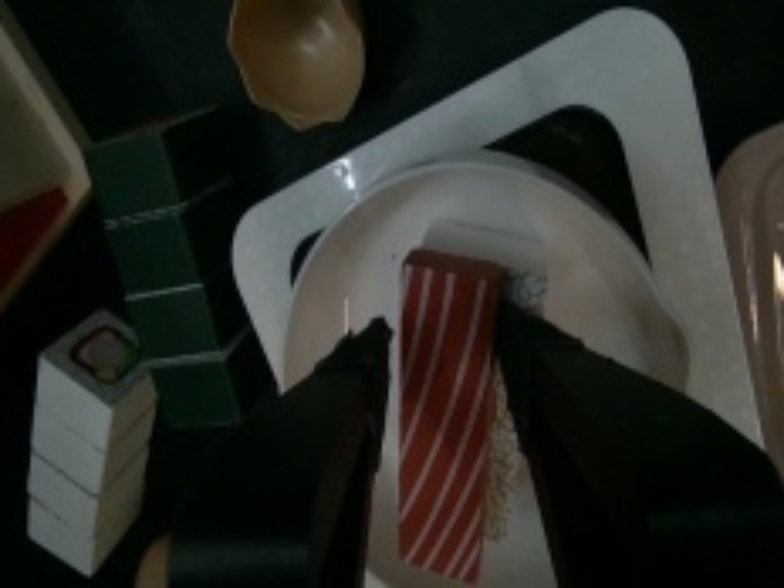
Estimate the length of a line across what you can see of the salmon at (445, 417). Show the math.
Actual size ≈ 2.5 cm
Opposite edges: (400, 414), (491, 420)
Size in pixels = √((491 - 400)² + (420 - 414)²) = 91 px
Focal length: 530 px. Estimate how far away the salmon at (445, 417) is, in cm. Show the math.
Depth = focal length · actual size / size in pixels = 530 · 2.5 / 91 = 14.6 cm
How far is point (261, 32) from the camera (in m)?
0.169
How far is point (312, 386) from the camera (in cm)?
10.4
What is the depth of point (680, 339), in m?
0.129
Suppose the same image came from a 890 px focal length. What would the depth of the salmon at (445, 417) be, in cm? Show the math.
Depth = focal length · actual size / size in pixels = 890 · 2.5 / 91 = 24.5 cm
